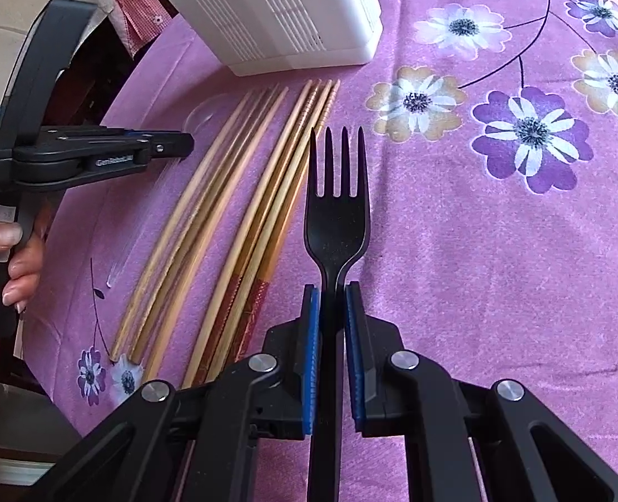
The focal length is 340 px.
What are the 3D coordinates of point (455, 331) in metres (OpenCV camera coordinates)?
(0.064, 0.037, 0.140)

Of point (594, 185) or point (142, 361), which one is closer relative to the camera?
point (594, 185)

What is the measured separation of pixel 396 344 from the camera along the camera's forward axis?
0.298 feet

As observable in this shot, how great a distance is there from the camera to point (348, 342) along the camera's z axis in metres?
0.098

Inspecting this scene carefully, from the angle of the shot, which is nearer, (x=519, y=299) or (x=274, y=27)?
(x=519, y=299)

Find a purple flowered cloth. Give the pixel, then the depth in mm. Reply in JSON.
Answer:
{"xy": [524, 237], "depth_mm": 138}

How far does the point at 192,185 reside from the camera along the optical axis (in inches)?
9.40

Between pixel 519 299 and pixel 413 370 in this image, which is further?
pixel 519 299

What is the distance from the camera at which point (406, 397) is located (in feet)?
0.242

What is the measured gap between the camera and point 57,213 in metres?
0.348

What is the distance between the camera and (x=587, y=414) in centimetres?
9.9

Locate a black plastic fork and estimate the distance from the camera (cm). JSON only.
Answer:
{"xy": [336, 203], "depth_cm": 13.8}

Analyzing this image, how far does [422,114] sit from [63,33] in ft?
0.691

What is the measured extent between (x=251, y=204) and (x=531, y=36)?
229 mm

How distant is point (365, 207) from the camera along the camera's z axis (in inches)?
5.35

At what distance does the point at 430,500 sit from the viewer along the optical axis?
44mm

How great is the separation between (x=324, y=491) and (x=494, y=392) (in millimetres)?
54

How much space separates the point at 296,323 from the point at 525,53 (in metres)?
0.219

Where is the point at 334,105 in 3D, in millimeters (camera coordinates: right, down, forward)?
(17, -97, 213)
